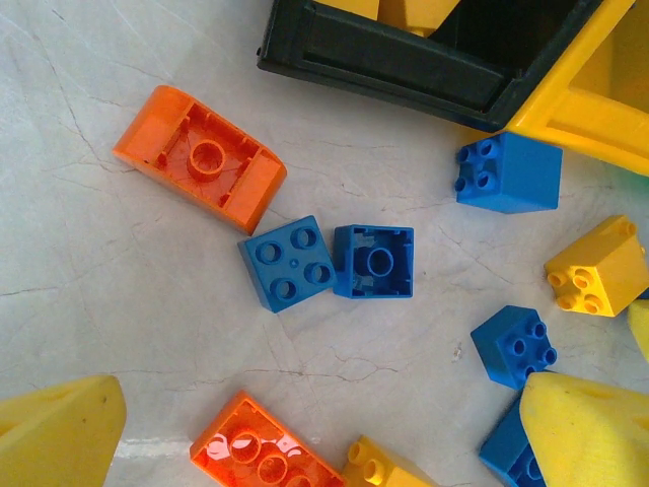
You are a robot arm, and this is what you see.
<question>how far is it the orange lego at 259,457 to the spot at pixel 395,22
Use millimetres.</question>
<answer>My estimate is 197 millimetres.</answer>
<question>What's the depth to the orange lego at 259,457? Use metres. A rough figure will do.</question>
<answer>Roughly 0.17 metres from the viewpoint.</answer>
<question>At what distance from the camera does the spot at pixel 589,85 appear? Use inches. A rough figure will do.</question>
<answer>10 inches from the camera.</answer>
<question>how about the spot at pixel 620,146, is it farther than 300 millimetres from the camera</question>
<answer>no</answer>
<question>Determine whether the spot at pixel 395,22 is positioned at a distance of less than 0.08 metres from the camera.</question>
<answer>no</answer>
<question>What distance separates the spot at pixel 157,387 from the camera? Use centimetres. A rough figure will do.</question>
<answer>Estimated at 16 centimetres.</answer>
